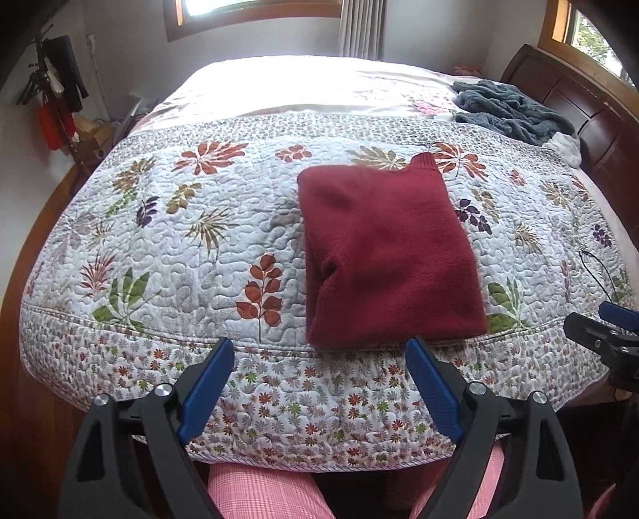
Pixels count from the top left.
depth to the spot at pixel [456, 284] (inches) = 10.7
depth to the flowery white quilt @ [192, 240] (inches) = 13.1
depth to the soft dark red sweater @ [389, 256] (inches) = 11.2
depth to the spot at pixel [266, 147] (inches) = 19.2
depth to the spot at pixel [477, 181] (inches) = 16.8
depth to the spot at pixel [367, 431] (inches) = 9.0
